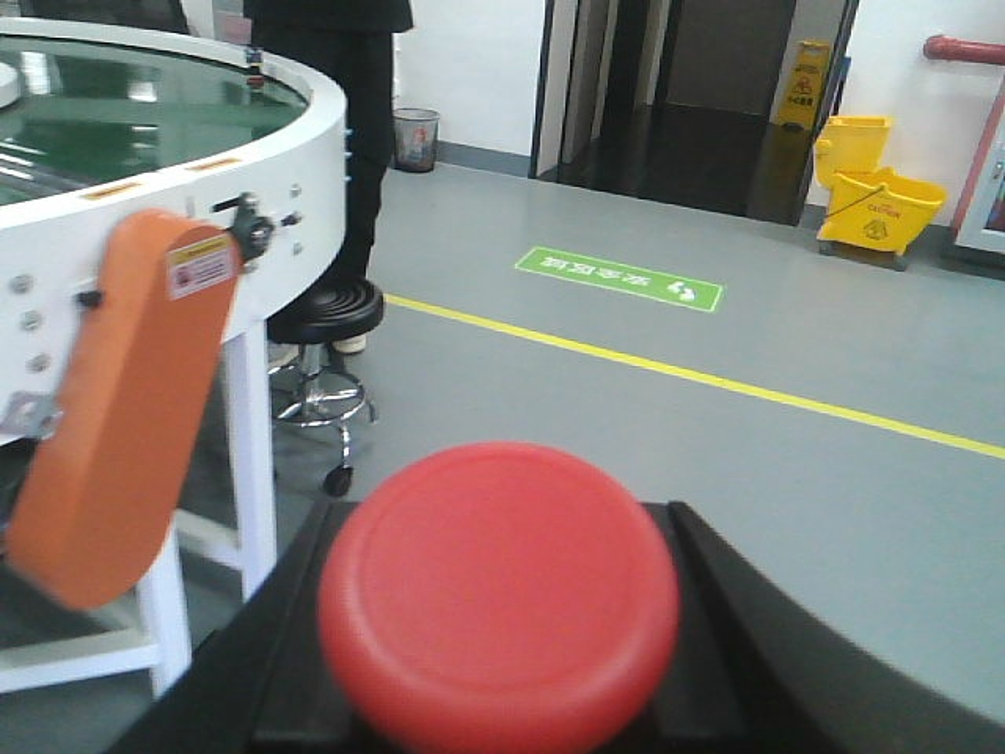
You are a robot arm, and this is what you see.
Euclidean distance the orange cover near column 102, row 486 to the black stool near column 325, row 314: 0.78m
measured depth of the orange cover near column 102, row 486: 0.83m
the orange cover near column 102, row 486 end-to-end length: 0.43m
